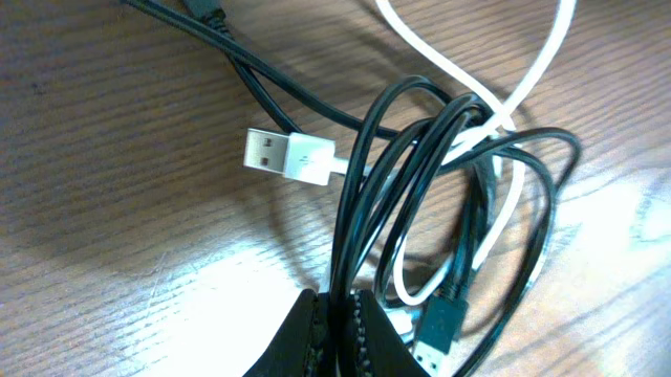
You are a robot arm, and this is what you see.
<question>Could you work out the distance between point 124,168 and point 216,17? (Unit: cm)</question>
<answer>6.2 cm</answer>
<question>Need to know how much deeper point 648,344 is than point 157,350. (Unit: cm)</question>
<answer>11.5 cm</answer>
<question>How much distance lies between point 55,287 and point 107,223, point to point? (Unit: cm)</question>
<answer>2.7 cm</answer>
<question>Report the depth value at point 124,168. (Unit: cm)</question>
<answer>11.6 cm</answer>
